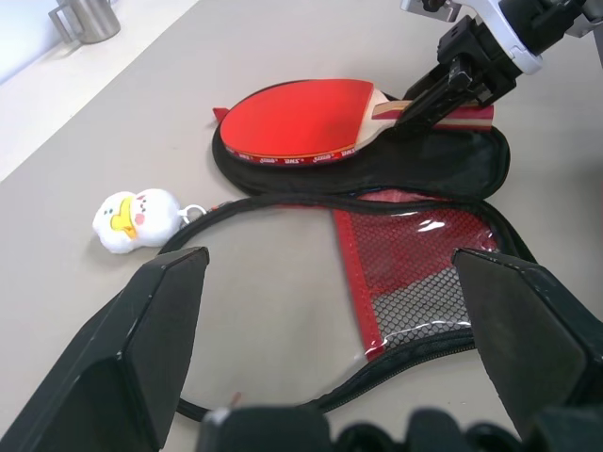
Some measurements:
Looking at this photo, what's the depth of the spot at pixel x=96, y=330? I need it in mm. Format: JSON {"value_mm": 62}
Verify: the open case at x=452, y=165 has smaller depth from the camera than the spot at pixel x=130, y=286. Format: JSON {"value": false}
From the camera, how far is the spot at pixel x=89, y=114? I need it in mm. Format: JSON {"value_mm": 439}
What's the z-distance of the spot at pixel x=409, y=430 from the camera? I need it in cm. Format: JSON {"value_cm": 5.4}
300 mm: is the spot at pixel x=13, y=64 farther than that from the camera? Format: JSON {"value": true}
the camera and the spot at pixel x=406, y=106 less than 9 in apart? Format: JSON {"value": false}
